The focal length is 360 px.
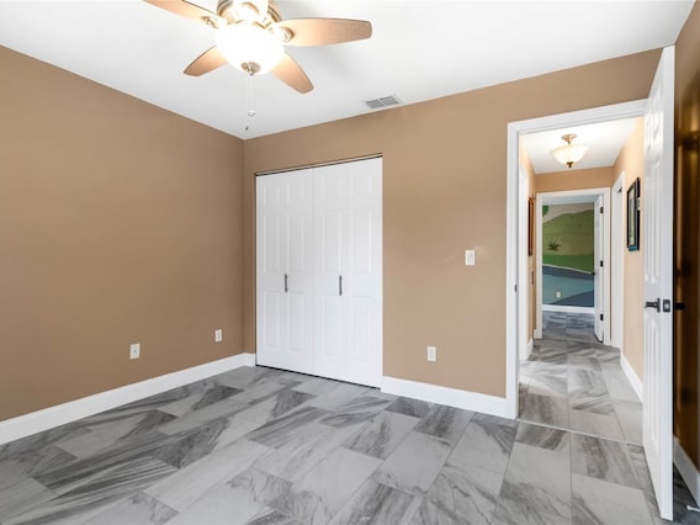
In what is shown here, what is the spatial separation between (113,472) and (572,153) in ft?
15.4

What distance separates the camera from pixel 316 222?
370cm

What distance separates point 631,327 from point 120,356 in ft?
15.7

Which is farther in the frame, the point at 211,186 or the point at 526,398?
the point at 211,186

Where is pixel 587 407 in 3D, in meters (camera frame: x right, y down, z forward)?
(1.95, 1.19, 2.85)

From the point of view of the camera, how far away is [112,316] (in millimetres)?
2978

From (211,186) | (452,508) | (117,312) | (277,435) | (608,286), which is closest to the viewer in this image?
(452,508)

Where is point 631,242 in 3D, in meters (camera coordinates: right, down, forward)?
(2.86, -0.21, 3.50)

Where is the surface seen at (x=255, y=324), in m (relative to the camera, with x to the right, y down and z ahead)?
(-1.06, 0.70, 4.12)

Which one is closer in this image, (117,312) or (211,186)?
(117,312)

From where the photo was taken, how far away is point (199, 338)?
12.0 feet

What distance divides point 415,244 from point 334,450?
1.71 m

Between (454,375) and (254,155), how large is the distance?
3.12 m

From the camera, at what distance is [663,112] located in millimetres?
1595

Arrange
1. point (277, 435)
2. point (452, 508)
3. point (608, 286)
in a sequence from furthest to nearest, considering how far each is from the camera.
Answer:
point (608, 286)
point (277, 435)
point (452, 508)

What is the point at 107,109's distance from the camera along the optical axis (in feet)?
9.67

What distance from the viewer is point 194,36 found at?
2254 millimetres

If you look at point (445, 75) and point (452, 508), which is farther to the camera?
point (445, 75)

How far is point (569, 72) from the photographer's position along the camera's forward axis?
2453 mm

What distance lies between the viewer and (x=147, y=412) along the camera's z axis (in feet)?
9.45

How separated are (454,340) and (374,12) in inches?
92.3

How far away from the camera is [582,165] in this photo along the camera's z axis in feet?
15.9

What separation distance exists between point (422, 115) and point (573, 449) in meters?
2.71
